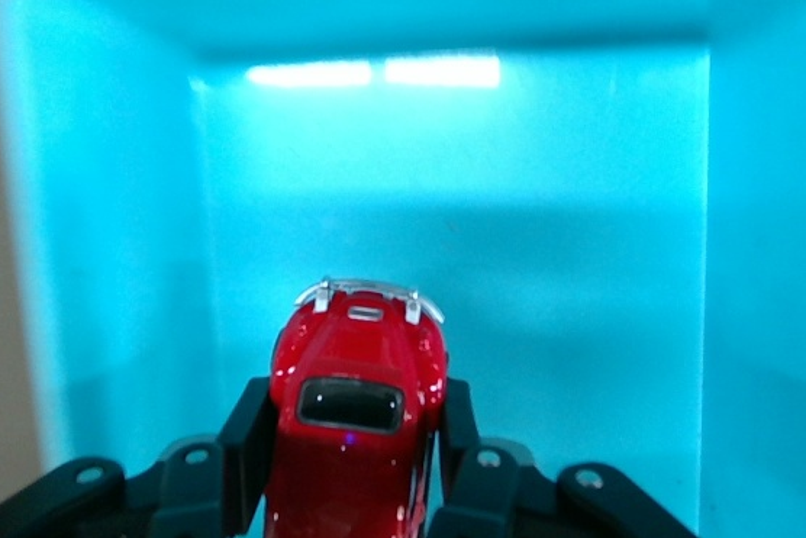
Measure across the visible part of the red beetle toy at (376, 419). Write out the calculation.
True span ≈ 3.9 cm
Edge pixels: (279, 415), (438, 422)
Span in the image = √((438 − 279)² + (422 − 415)²) = 159 px
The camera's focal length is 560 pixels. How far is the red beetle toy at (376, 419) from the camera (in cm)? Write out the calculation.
Depth = focal length × true span / span in the image = 560 × 3.9 / 159 = 13.7 cm
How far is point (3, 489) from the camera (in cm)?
26.5
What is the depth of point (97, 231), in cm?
17.6
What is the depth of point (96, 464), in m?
0.112
